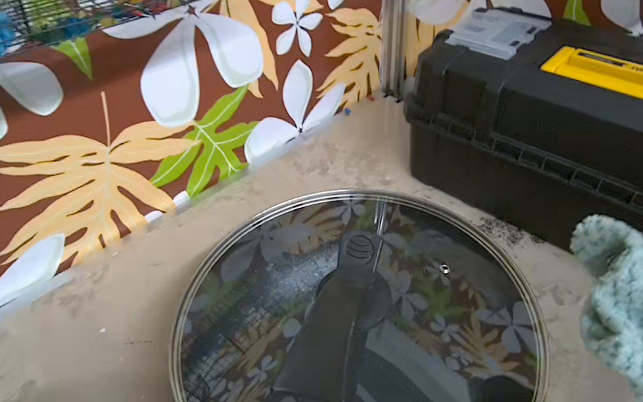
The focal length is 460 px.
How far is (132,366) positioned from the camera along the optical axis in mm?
461

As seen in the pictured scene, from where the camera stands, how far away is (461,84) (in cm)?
53.4

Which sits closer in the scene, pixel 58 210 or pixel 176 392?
pixel 176 392

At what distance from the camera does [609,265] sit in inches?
9.95

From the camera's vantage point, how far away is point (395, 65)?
34.55 inches

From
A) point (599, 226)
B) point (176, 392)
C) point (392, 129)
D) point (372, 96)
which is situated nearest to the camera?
point (599, 226)

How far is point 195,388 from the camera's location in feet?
1.15

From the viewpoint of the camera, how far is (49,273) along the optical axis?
1.917 ft

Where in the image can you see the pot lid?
[359,355]

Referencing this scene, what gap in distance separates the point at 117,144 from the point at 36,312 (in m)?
0.20

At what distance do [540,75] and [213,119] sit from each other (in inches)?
16.88

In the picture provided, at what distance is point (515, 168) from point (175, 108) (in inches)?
17.16

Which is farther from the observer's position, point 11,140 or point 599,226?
point 11,140

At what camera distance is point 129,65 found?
1.818ft

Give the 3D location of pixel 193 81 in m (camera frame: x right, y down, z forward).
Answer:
(-0.169, -0.147, 0.622)

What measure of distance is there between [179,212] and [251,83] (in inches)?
8.12

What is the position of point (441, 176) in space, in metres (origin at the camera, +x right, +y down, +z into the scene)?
(0.165, -0.030, 0.622)

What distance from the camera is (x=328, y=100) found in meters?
0.82
